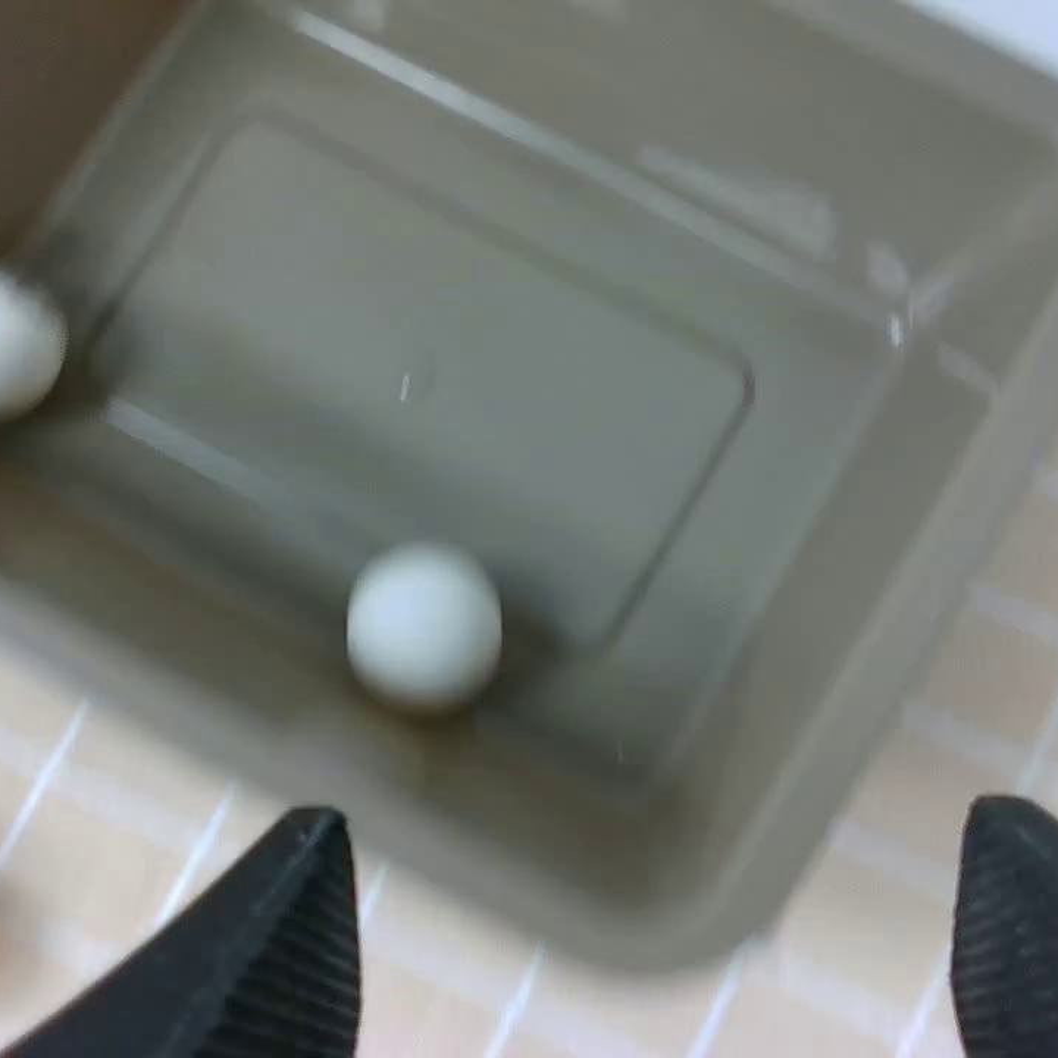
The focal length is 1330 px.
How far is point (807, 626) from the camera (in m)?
0.321
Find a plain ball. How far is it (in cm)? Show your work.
Location: (423, 600)
Edges: (424, 544), (424, 711)
Apparent span = 711 - 544 = 167 px
True span ≈ 4.4 cm
Depth = focal length · true span / apparent span = 1330 · 4.4 / 167 = 35.0 cm
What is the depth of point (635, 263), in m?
0.380
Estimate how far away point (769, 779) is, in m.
0.276
